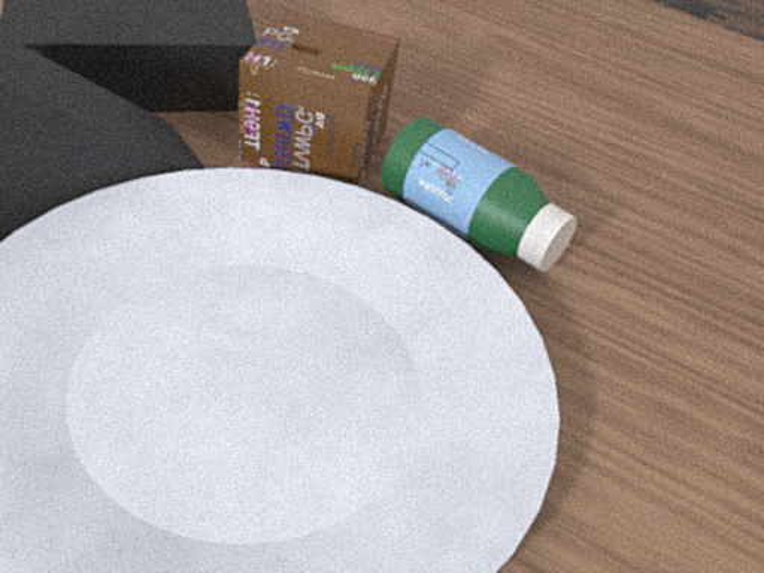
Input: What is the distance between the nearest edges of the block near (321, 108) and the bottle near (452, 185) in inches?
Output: 0.6
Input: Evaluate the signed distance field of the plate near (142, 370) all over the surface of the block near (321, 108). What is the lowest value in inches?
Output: 0.9
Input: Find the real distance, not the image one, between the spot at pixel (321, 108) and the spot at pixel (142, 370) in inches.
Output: 6.3
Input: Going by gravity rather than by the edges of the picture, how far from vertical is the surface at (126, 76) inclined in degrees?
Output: 0
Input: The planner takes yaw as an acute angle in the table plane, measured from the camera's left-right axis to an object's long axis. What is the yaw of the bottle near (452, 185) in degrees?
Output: 40
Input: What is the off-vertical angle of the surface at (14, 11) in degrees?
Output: 90
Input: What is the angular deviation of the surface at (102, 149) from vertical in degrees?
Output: 0
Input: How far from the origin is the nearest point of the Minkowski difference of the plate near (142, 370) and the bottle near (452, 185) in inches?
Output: 0.4
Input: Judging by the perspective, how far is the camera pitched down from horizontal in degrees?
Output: 44
